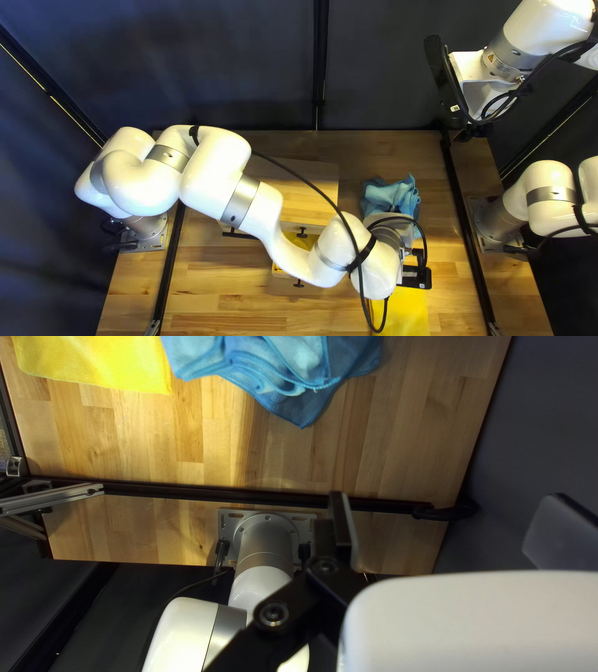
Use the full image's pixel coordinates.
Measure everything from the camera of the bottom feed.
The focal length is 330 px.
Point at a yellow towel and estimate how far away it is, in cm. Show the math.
Position in the image: (93, 359)
Edge pixels: (18, 365), (168, 365)
Size in the image = 168 - 18 = 150 px
Physical size ≈ 21.1 cm
Distance = focal length · physical size / size in the image = 330 · 21.1 / 150 = 46.4 cm
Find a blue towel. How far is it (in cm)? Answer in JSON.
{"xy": [280, 364], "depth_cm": 48.7}
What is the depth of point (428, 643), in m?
0.06
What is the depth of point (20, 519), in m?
0.54
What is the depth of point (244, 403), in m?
0.53
